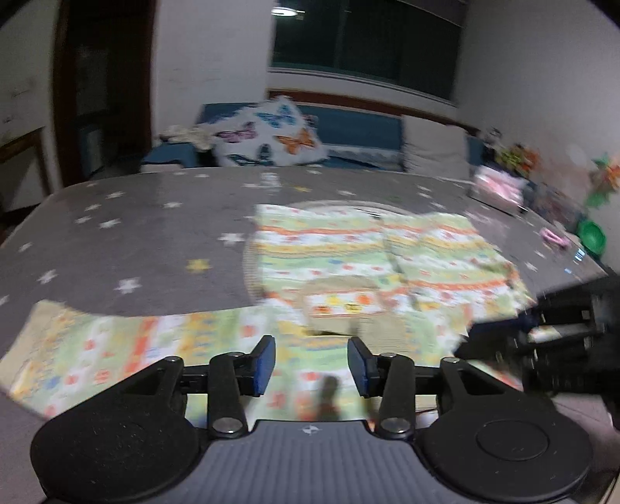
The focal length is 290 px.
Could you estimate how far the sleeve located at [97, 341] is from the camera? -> roughly 177 mm
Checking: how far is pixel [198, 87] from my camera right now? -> roughly 1514 mm
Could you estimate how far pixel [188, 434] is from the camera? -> roughly 53 mm
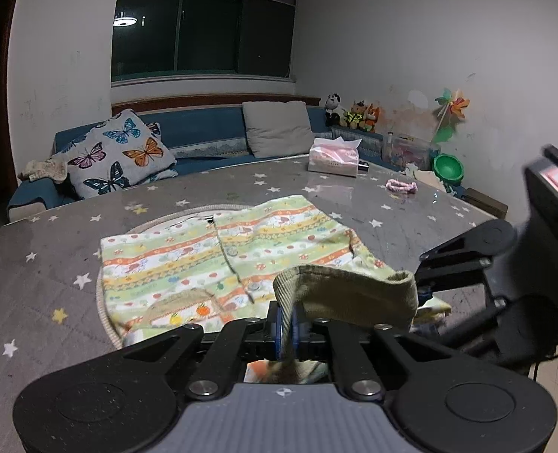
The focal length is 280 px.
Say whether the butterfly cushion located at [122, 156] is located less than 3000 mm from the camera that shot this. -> yes
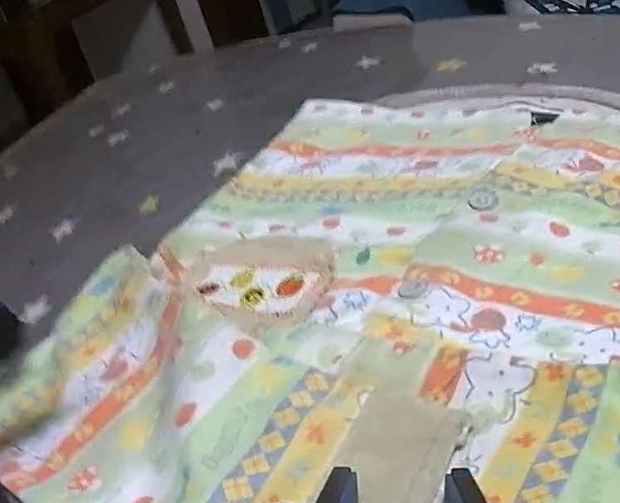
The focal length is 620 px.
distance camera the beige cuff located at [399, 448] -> roughly 181 mm
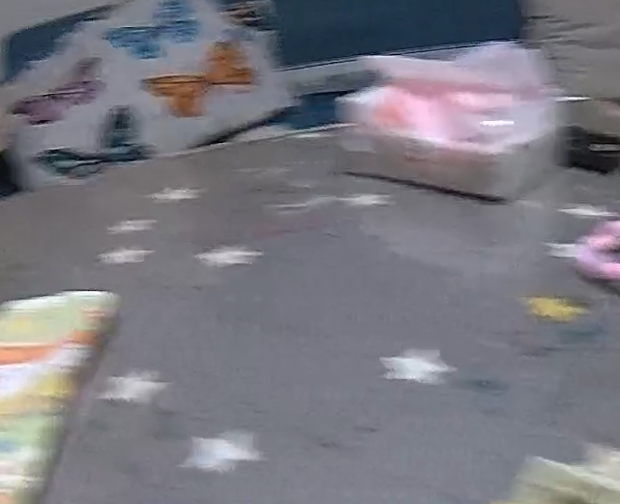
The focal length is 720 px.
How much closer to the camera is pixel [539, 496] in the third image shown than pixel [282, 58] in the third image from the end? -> 2726 mm
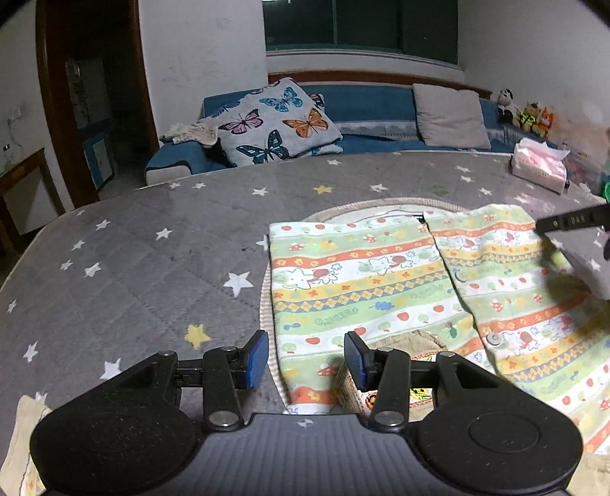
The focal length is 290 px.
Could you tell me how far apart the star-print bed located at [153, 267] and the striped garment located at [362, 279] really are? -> roughly 207 mm
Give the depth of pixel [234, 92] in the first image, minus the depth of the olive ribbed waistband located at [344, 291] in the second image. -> 1462 mm
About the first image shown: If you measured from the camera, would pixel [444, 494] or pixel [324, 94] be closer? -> pixel [444, 494]
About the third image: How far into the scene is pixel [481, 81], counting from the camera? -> roughly 425 mm
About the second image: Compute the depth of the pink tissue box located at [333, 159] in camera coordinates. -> roughly 658 mm
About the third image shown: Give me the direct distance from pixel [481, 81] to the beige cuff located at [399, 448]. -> roughly 322 mm
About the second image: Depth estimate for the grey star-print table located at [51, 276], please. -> roughly 271 mm
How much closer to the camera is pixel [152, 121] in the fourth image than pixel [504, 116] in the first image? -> 407 mm
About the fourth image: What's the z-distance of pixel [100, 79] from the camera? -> roughly 1554 mm
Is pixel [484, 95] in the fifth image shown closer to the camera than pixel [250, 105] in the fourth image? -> no
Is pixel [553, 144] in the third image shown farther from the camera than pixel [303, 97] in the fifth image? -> no
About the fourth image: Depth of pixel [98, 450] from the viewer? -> roughly 280 mm
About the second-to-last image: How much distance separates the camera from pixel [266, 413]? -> roughly 284 mm
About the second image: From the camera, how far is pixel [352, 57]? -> roughly 2279 mm
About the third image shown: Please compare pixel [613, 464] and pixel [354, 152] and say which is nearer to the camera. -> pixel [613, 464]
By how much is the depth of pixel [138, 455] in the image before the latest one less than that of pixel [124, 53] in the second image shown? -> 1623 mm
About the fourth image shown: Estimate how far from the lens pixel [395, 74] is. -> roughly 478 mm
